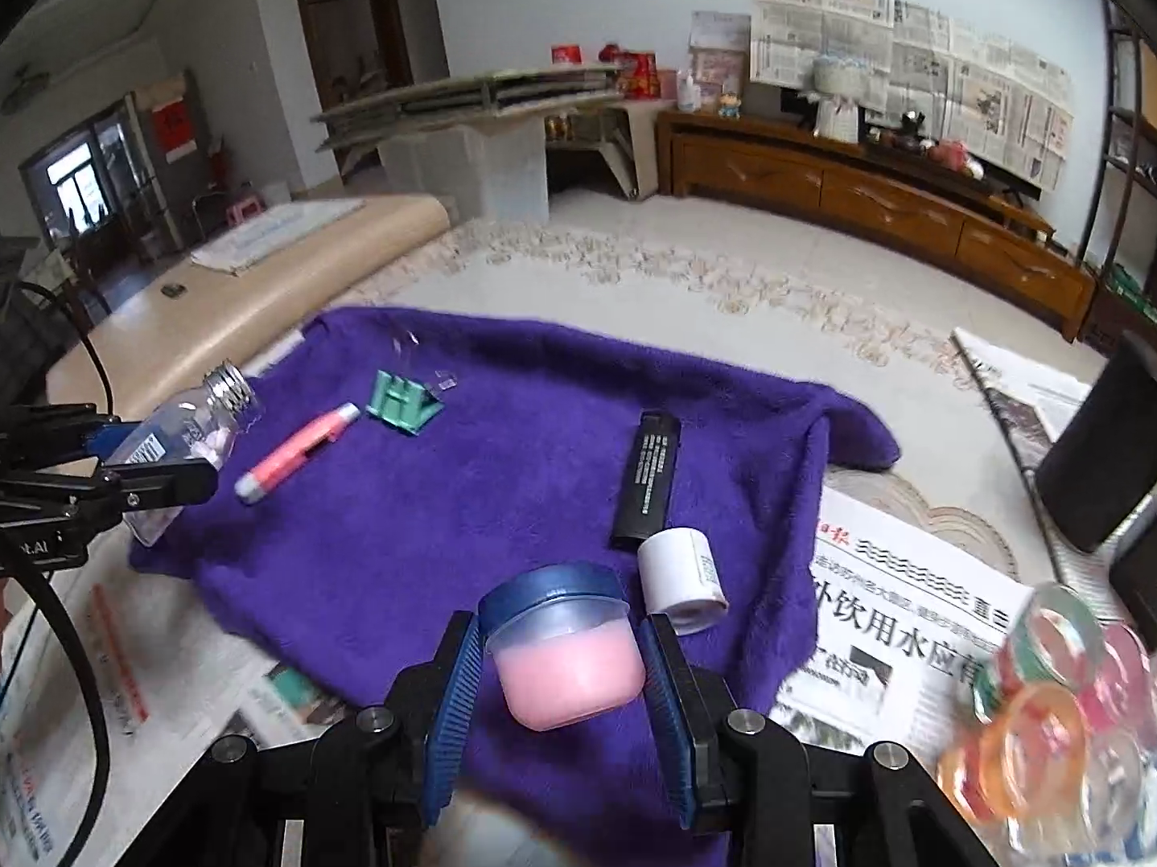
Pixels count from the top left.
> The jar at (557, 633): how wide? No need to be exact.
about 33 millimeters
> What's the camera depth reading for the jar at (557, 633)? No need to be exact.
about 108 millimeters
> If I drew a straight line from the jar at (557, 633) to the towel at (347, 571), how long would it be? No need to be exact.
about 143 millimeters
